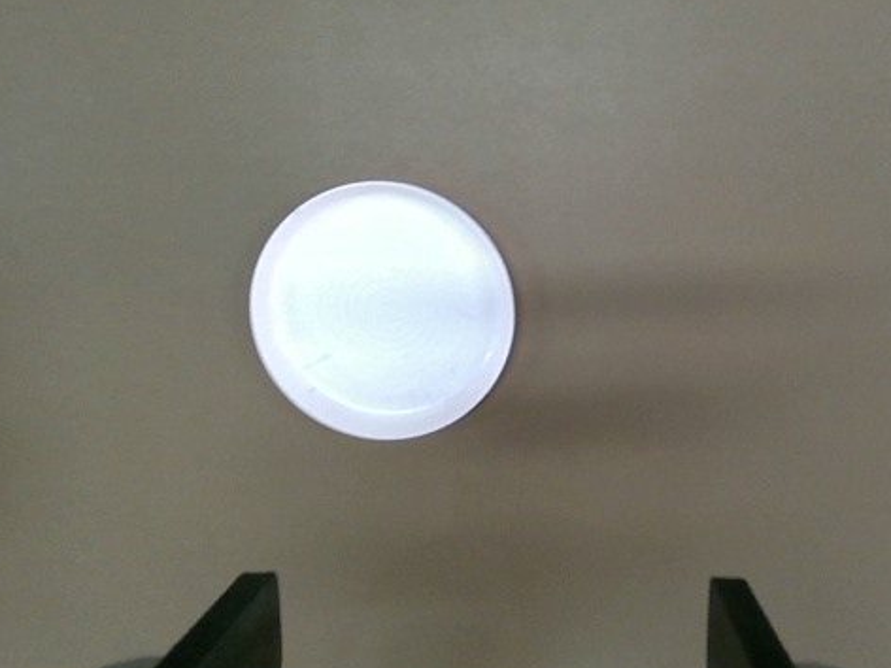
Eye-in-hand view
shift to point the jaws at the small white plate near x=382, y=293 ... 4.1 inches to the left and 1.7 inches up
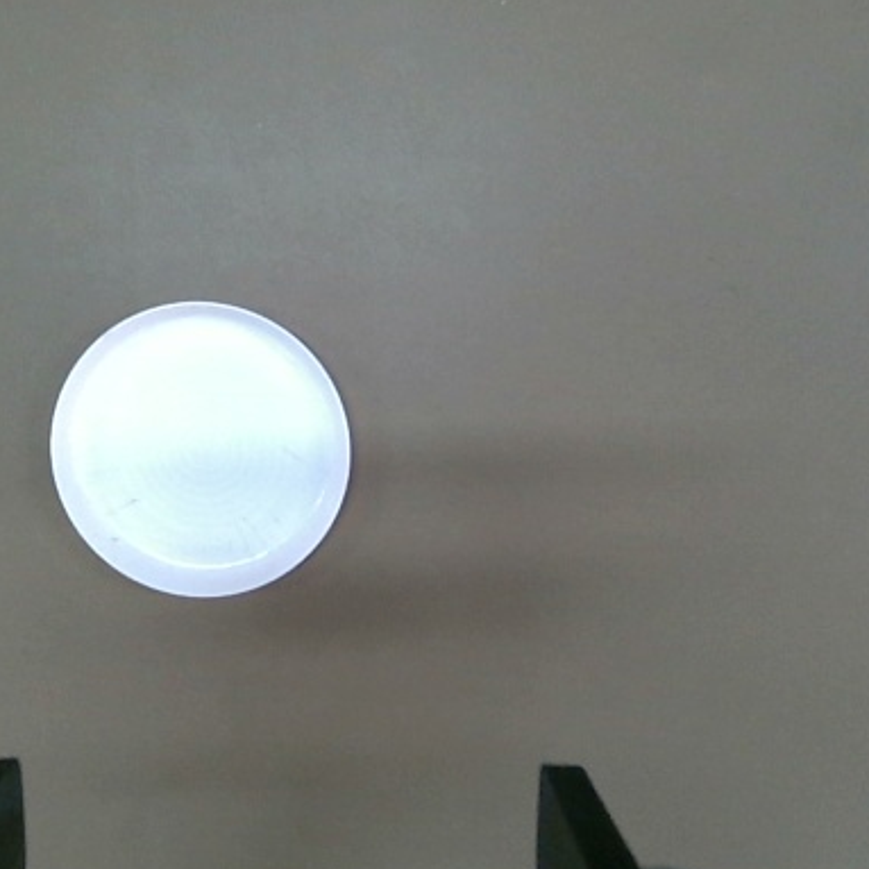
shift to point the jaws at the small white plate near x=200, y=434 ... 3.0 inches to the left and 1.3 inches up
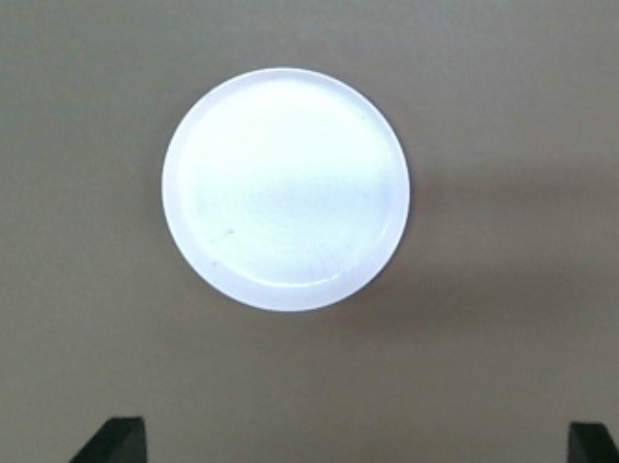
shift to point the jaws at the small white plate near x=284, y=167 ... 3.2 inches to the left and 0.9 inches up
